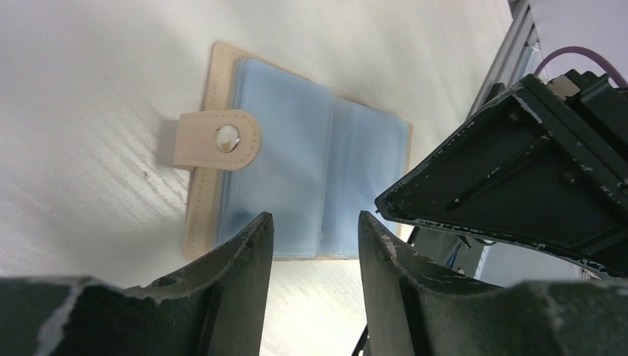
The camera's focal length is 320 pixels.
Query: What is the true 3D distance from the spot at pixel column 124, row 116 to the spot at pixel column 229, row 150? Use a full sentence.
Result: The distance from the spot at pixel column 124, row 116 to the spot at pixel column 229, row 150 is 4.8 cm.
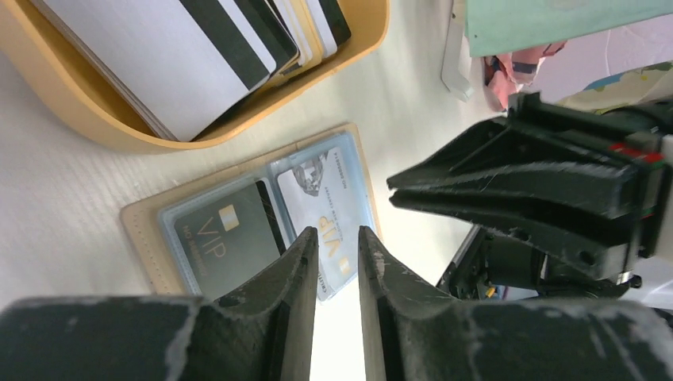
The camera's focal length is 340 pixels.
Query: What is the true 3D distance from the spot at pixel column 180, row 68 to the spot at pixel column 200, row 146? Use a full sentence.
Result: The distance from the spot at pixel column 180, row 68 to the spot at pixel column 200, row 146 is 3.5 cm.
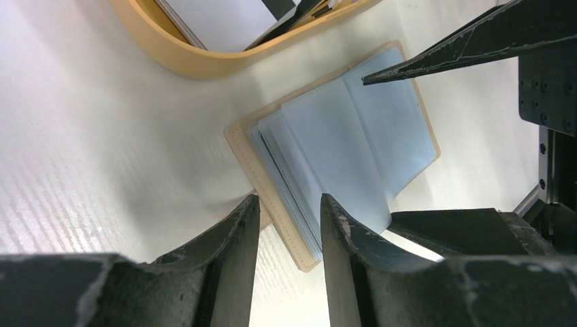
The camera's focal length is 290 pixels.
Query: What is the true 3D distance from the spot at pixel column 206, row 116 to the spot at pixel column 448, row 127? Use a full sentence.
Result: The distance from the spot at pixel column 206, row 116 to the spot at pixel column 448, row 127 is 21.7 cm.
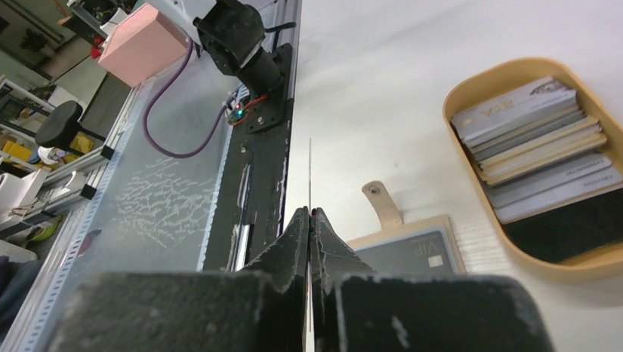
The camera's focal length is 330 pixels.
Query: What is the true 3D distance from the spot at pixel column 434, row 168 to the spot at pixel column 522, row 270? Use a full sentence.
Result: The distance from the spot at pixel column 434, row 168 to the spot at pixel column 522, row 270 is 12.0 cm.
